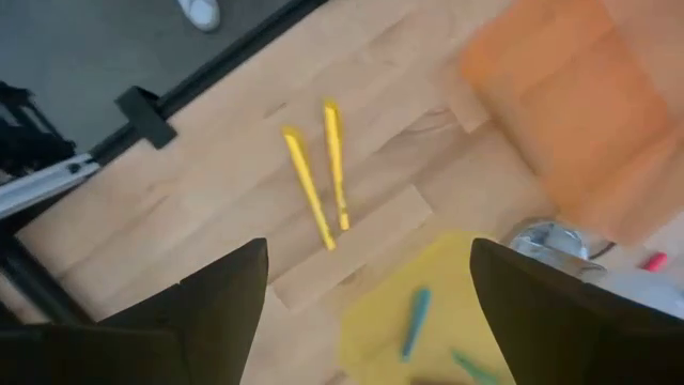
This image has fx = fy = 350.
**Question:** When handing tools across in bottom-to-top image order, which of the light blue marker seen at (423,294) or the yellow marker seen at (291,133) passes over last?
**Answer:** The yellow marker

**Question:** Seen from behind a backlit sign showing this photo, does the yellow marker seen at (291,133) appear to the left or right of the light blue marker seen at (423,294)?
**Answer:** Right

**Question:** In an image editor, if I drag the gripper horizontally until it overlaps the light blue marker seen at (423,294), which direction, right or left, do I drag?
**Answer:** Right

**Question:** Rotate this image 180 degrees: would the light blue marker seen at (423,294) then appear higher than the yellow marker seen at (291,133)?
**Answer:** Yes

